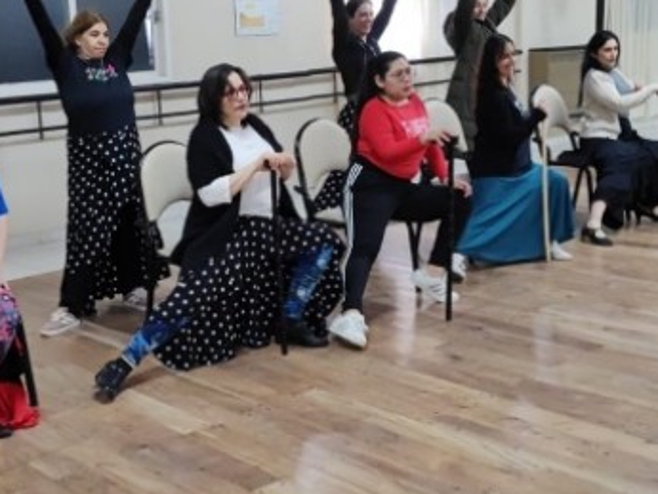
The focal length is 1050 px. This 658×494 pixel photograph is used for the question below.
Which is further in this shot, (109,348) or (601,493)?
(109,348)

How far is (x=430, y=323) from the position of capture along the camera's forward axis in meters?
4.23

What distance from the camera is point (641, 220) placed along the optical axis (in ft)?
19.7

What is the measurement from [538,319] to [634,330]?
37 cm

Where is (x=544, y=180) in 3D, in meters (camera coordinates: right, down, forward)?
(1.01, -0.32, 5.08)

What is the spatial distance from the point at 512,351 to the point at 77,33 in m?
2.05

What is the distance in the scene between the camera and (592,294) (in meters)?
4.58

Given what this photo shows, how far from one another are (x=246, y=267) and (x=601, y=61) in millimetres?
2714

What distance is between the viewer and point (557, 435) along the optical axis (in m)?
3.11

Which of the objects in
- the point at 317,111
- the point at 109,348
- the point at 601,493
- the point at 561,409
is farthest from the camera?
the point at 317,111

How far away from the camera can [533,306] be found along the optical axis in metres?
4.44

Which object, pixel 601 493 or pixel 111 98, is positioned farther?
pixel 111 98

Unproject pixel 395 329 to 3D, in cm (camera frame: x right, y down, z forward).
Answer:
(26, 32, 416)

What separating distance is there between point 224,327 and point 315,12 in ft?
12.6

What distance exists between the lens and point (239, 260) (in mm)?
3792

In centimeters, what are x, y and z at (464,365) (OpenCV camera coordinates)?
(47, 41, 373)

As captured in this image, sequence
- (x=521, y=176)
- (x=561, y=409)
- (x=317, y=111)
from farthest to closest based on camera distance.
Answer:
(x=317, y=111)
(x=521, y=176)
(x=561, y=409)

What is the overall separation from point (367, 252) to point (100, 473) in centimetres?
160

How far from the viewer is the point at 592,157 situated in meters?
5.78

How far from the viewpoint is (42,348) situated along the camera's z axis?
159 inches

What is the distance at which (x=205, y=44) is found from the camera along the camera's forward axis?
652cm

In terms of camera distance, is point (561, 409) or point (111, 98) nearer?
point (561, 409)

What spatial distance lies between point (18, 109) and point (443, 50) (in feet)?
11.9
